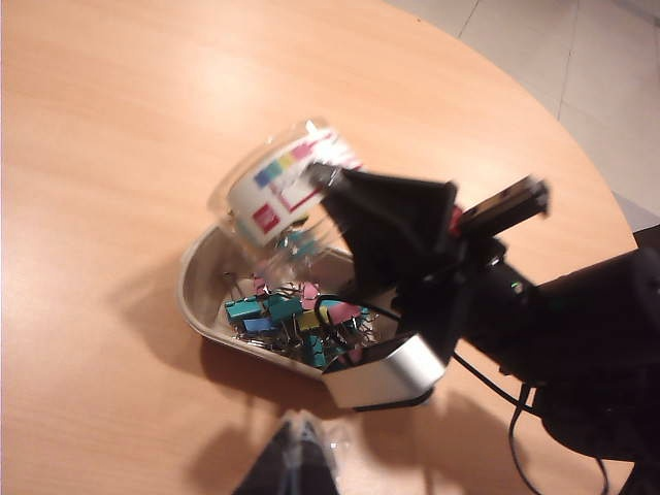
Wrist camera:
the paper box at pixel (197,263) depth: 36 cm
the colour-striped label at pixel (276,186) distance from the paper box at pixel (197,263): 13 cm
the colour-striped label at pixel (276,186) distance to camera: 26 cm
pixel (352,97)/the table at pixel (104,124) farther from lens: Pixel (352,97)
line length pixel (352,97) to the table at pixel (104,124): 29 cm
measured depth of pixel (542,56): 251 cm
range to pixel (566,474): 40 cm
